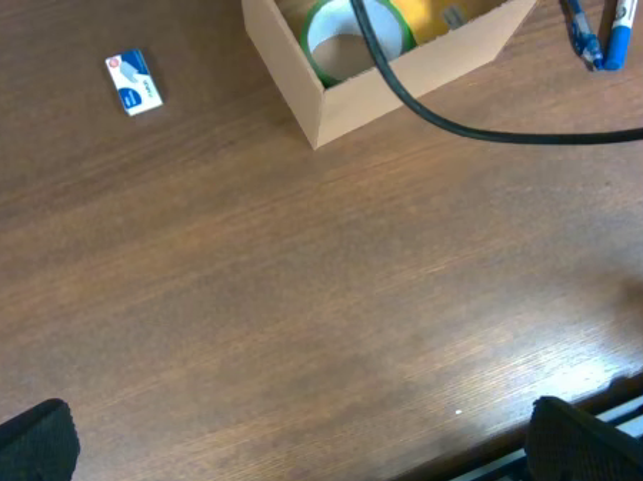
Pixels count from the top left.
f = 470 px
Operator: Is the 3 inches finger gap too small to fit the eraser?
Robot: Nope.
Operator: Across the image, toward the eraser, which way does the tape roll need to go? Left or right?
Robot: left
